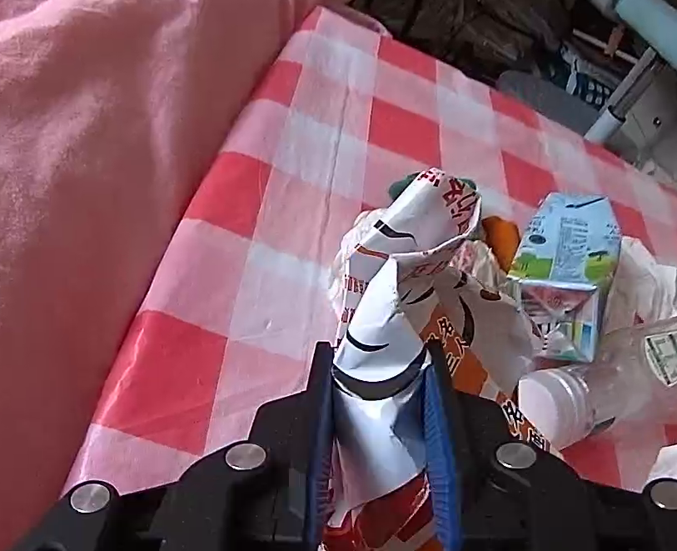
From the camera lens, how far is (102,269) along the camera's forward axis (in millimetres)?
202

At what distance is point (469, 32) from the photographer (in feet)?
4.335

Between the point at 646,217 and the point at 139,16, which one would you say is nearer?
the point at 139,16

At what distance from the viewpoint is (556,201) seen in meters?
0.317

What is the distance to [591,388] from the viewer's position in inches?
9.11

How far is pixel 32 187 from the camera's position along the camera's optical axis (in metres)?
0.181

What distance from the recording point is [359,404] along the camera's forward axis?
0.107 m

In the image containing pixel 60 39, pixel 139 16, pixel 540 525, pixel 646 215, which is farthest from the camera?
pixel 646 215

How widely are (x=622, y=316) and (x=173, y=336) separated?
0.905ft

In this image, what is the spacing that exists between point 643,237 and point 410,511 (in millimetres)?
409

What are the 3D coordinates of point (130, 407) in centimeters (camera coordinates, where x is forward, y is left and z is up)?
(18.5, 8.1, -5.2)

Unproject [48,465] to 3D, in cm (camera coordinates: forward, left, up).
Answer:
(15.7, 10.6, -7.1)

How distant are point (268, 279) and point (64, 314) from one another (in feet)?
0.325

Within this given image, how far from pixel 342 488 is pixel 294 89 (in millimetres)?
286

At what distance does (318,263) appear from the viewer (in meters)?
0.263

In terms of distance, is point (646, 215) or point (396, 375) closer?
point (396, 375)

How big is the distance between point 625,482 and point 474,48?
1.367 meters

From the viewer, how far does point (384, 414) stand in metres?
0.106

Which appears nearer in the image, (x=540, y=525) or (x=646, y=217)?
(x=540, y=525)

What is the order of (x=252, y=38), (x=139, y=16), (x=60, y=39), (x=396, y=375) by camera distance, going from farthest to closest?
(x=252, y=38) > (x=139, y=16) > (x=60, y=39) > (x=396, y=375)

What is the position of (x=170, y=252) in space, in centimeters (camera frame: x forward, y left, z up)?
(23.0, 7.8, 1.0)

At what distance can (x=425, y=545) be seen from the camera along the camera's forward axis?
4.23 inches

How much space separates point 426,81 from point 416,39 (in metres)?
1.099
